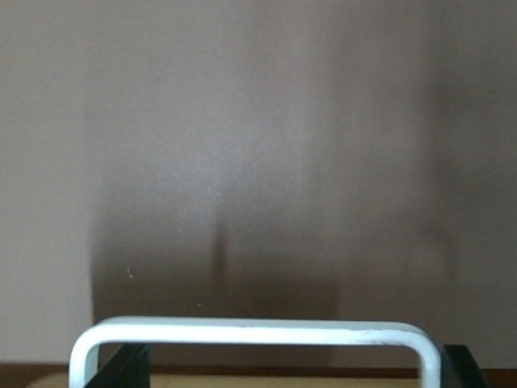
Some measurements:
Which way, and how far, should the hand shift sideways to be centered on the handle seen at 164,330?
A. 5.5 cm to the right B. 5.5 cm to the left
B.
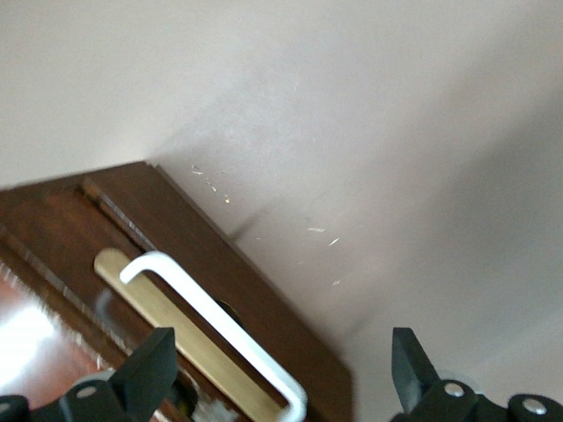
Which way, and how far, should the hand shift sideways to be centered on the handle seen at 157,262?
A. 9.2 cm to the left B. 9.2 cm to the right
A.
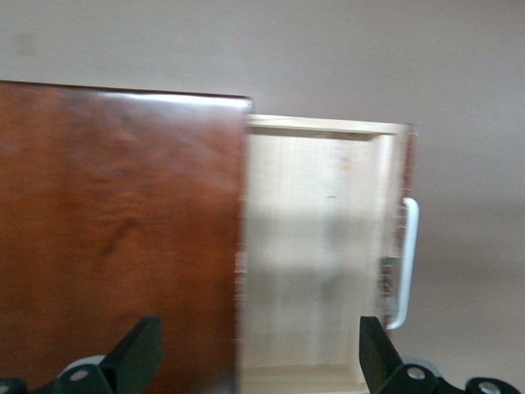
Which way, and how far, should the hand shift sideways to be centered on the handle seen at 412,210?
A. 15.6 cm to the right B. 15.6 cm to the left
A.
